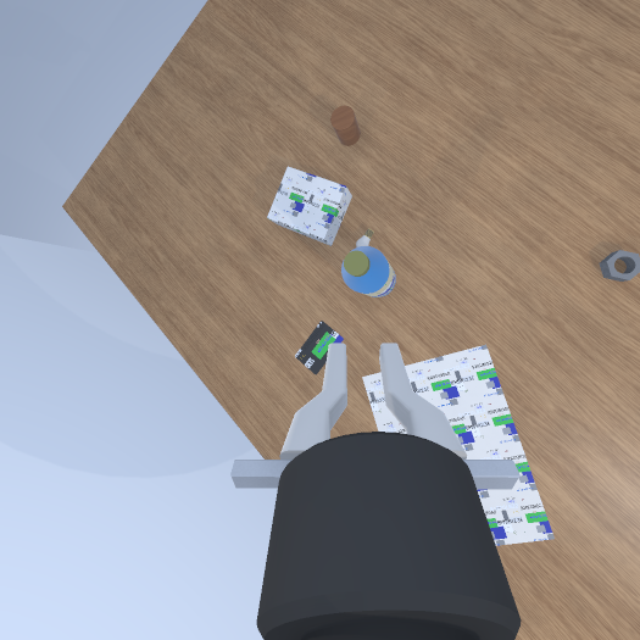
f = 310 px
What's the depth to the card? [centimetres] 57.3 cm
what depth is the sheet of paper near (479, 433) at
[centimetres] 49.7 cm
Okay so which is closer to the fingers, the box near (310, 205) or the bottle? the bottle
